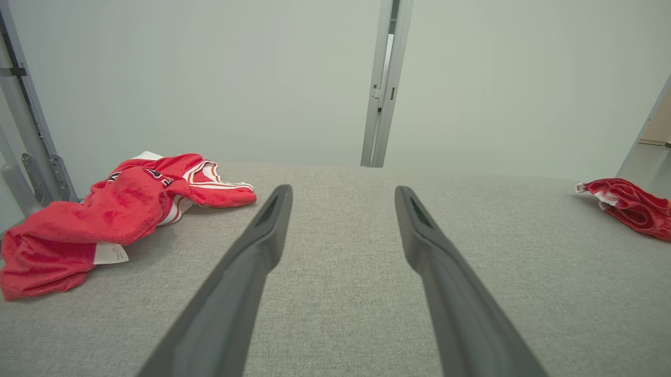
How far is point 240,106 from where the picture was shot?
749 millimetres

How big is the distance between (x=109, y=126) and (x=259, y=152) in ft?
1.48

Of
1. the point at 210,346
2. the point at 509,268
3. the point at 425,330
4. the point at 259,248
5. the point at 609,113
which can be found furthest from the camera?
the point at 609,113

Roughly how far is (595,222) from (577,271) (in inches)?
6.96

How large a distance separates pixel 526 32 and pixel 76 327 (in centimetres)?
105.5

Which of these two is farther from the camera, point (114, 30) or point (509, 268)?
point (114, 30)

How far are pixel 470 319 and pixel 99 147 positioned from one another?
41.64 inches

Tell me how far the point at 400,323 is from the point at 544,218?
1.078 ft

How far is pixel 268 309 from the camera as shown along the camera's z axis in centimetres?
22.8

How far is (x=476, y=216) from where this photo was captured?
38.1cm

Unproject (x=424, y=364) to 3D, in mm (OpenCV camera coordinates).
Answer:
(71, 149, 201)

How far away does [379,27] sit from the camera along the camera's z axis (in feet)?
2.24

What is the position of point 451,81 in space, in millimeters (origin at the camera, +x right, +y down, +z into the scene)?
(341, -291, 750)

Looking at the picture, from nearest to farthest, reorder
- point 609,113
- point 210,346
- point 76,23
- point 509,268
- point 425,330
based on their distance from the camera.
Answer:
point 210,346 → point 425,330 → point 509,268 → point 76,23 → point 609,113

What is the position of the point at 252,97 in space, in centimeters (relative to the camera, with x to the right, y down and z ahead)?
(-24.1, -24.0, 74.1)

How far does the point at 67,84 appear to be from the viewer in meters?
0.68

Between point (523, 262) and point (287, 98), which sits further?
point (287, 98)

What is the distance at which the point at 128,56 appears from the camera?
0.67 metres

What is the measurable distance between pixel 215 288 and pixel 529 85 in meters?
0.99

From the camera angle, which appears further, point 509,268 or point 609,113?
point 609,113

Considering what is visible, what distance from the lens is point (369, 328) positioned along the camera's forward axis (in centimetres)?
22.2

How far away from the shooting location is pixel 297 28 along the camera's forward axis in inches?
26.45

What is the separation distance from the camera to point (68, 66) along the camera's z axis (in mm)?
665
